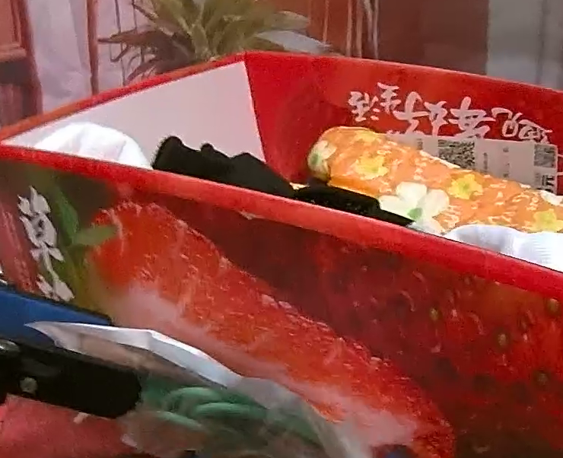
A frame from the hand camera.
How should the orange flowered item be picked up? Pinch the fabric gently and lift
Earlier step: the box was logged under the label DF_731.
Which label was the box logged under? DF_731
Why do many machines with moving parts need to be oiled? Oil reduces friction, so the parts wear more slowly and run cooler.
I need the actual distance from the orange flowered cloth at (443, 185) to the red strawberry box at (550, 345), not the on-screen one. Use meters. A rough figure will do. 0.19 meters
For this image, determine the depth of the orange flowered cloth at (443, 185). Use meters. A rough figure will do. 0.30 meters
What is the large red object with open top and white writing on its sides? A printed cardboard box
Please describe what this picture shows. An open red box with strawberry pictures on it holds black, white and orange flowered fabric items, with a spiky-leaved plant behind it and part of a gripper at the lower left.
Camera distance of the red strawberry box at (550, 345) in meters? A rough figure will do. 0.11 meters
